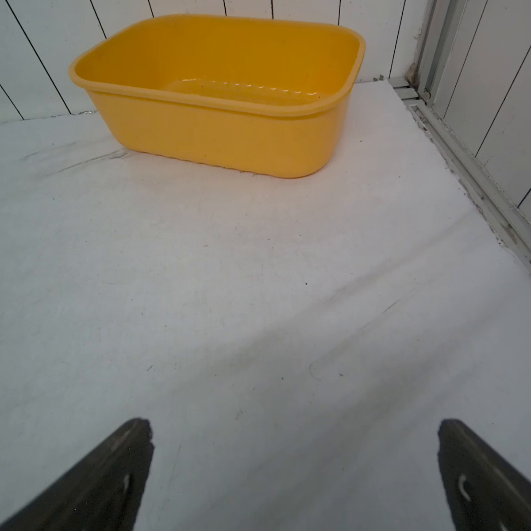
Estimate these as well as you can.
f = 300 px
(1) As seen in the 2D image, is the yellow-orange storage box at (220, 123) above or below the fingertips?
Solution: above
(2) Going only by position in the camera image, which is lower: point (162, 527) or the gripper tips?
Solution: point (162, 527)
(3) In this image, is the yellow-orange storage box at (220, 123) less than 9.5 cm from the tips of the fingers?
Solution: no
